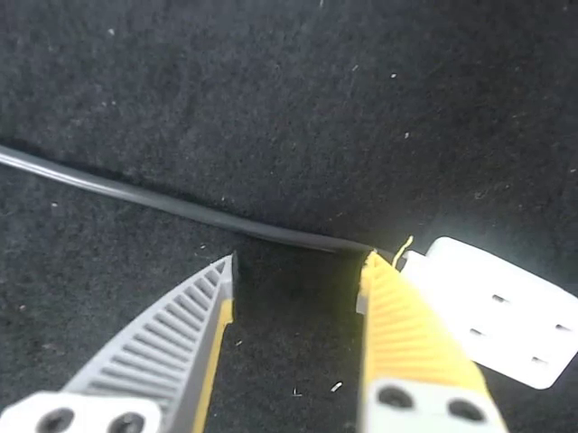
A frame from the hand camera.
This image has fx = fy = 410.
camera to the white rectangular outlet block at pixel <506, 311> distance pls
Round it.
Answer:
12 centimetres
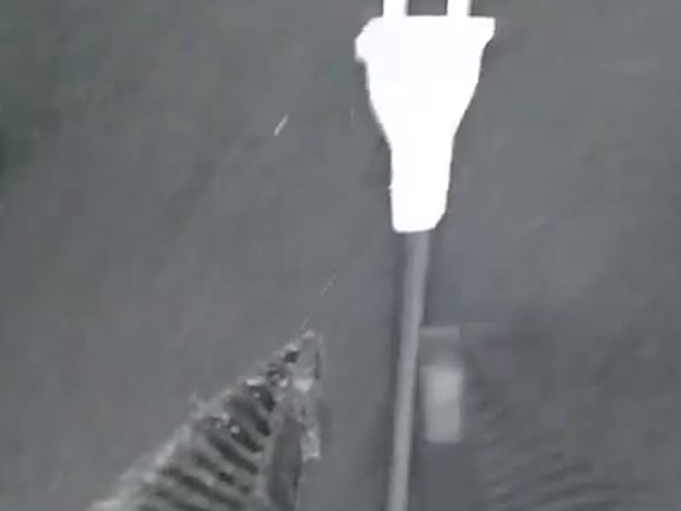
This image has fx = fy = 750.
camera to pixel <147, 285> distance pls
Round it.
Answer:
16 centimetres
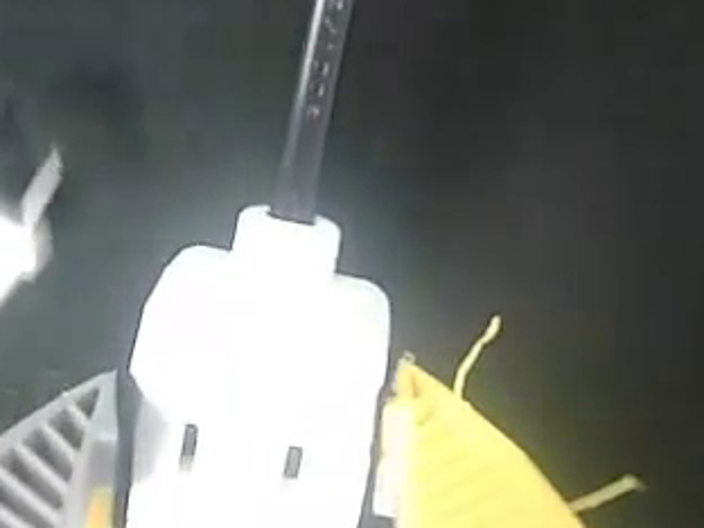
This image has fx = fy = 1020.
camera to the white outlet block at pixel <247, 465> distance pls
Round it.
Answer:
13 centimetres
